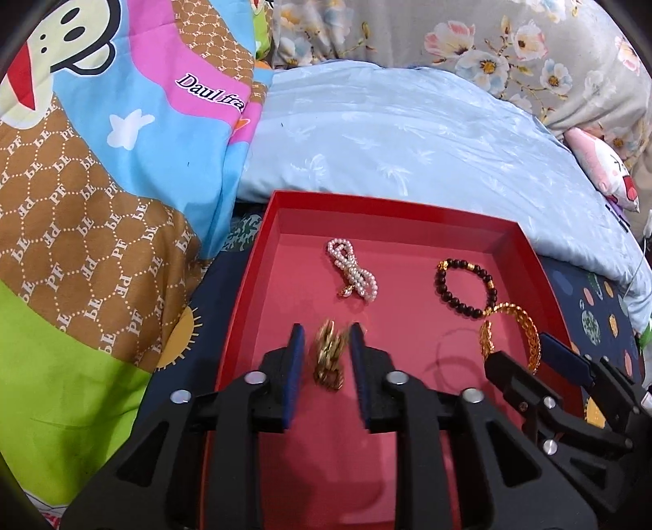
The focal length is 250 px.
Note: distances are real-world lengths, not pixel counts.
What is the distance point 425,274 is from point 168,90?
0.37 metres

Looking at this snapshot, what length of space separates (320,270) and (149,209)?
0.16 metres

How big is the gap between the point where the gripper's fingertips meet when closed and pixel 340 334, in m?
0.03

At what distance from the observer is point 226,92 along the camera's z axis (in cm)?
27.2

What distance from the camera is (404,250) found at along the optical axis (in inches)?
8.83

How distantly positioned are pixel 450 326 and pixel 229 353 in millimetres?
162

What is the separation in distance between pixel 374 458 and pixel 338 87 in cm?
63.2

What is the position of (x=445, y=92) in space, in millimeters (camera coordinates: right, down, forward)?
(391, -564, 611)

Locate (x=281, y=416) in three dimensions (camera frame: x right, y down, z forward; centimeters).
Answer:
(-1.3, 4.6, 6.5)

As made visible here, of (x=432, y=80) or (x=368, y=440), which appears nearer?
(x=368, y=440)

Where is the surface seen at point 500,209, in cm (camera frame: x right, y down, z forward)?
(20.0, -6.3, 23.3)

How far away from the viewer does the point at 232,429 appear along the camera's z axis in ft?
0.17

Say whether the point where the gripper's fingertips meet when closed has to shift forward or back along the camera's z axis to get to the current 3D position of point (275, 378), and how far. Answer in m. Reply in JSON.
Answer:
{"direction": "back", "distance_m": 0.050}

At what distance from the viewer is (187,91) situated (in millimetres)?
237

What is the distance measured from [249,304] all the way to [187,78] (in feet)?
1.10

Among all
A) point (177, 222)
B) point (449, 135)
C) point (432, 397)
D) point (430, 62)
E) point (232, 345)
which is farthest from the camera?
point (430, 62)

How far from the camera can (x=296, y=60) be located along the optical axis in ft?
2.31

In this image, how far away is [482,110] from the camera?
0.56 metres

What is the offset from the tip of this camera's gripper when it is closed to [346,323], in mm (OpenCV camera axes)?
(15, 8, 49)

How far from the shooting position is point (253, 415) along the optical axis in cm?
6.4

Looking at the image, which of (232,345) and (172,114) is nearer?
(232,345)

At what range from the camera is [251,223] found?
23.9cm

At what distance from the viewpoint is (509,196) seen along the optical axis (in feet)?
0.83

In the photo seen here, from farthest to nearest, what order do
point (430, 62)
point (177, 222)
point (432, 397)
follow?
point (430, 62) > point (177, 222) > point (432, 397)

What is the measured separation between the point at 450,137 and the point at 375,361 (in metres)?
0.41

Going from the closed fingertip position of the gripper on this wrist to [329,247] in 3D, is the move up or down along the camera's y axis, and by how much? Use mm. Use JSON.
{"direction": "up", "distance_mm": 49}

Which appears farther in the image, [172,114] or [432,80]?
[432,80]
